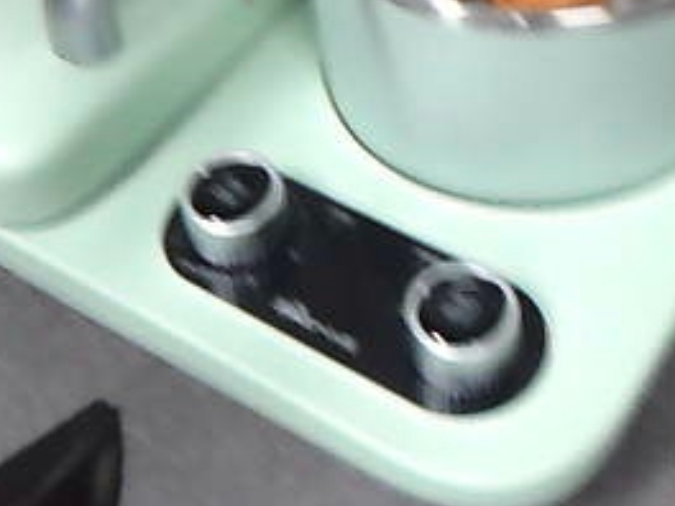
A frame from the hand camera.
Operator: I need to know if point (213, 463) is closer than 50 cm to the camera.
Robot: Yes
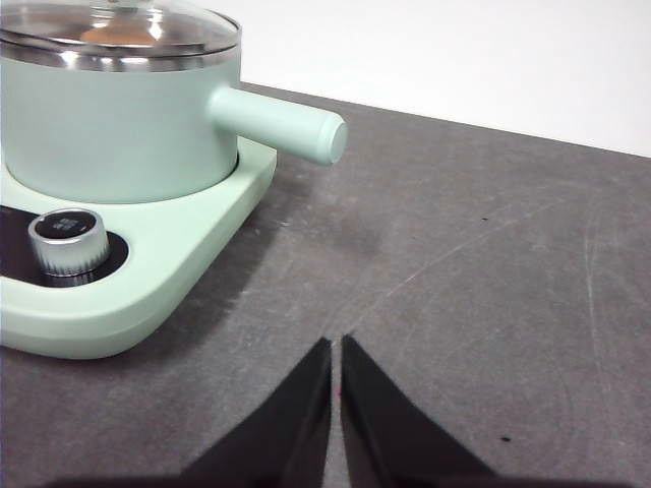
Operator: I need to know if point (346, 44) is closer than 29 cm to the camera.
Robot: No
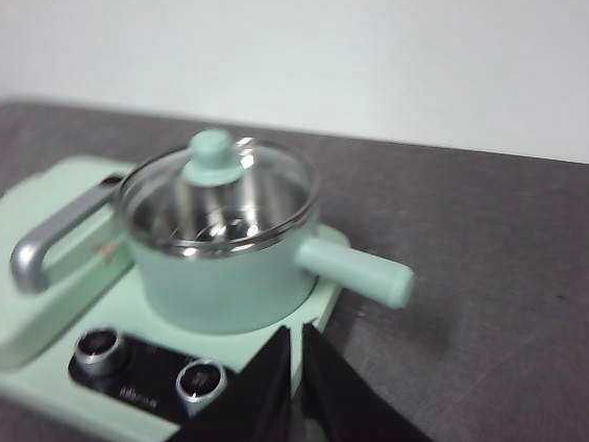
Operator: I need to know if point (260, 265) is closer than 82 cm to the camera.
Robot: Yes
